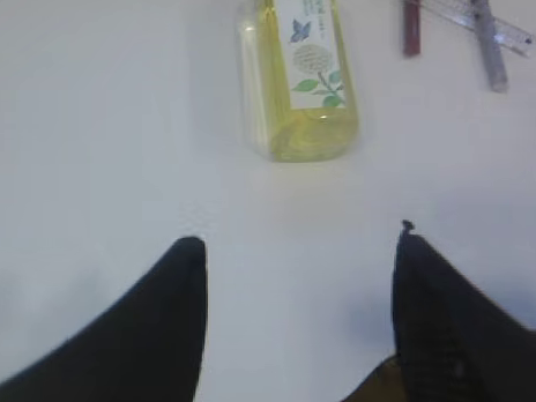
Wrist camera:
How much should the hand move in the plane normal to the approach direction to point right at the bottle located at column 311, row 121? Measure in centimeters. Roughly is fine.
Shift 1 centimeter right and 6 centimeters down.
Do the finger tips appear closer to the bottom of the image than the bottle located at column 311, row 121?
Yes.
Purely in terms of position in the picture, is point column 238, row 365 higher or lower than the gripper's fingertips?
In the picture, point column 238, row 365 appears lower than the gripper's fingertips.
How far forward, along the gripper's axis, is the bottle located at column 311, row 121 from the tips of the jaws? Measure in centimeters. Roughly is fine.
The bottle located at column 311, row 121: 25 centimeters.
